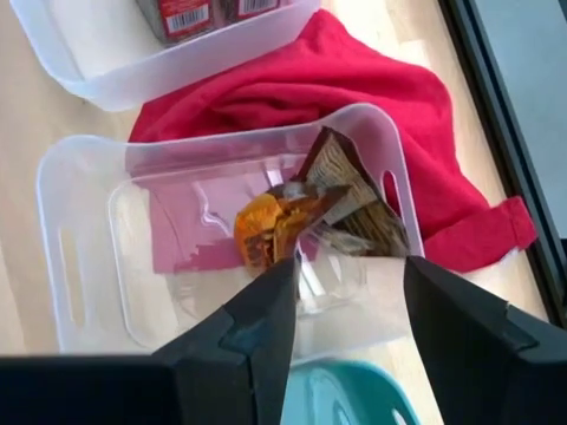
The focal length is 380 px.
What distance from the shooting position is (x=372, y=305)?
296 mm

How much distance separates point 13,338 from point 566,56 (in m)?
1.853

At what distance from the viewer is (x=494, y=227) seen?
0.263 m

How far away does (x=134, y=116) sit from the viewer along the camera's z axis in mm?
289

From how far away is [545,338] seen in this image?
60mm

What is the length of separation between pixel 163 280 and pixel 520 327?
249mm

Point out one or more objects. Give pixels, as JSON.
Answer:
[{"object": "clear bin", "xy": [88, 214]}]

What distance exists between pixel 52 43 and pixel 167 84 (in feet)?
0.313

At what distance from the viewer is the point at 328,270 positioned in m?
0.295

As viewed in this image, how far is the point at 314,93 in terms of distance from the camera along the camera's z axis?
0.790 ft

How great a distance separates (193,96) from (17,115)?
0.131m

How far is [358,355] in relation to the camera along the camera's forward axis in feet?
0.957

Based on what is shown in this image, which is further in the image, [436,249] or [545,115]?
[545,115]

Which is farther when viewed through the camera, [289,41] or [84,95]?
[289,41]

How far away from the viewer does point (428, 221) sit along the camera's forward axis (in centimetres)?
27.4

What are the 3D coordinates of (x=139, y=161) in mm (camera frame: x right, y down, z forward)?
(-93, -34, 257)

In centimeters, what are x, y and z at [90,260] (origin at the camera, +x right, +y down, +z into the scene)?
(-13.2, 3.3, 27.2)

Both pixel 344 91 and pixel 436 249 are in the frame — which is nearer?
pixel 344 91
